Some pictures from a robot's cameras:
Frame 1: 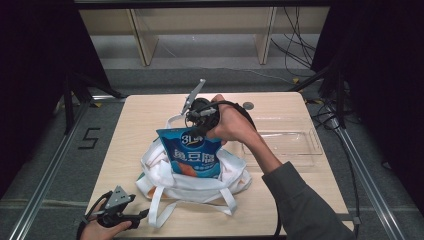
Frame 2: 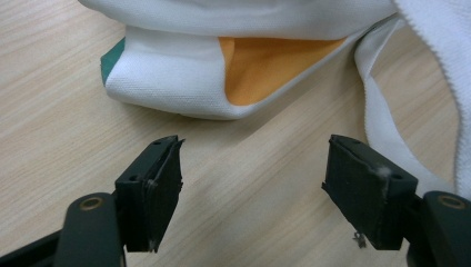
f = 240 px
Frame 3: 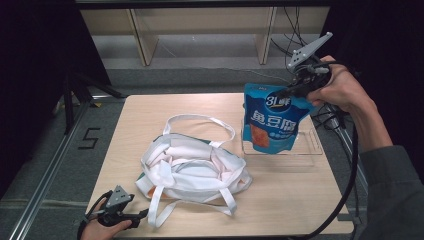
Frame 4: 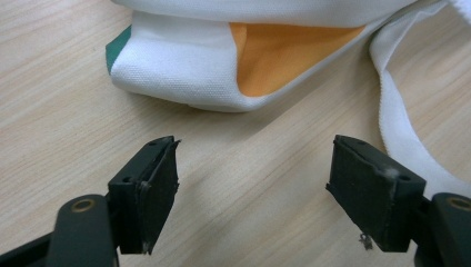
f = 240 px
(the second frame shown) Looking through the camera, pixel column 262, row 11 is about 12cm away.
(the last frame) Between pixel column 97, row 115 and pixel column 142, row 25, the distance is 6cm.
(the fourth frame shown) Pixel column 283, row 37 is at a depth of 13cm.
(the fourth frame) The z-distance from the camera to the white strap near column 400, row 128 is 13cm.
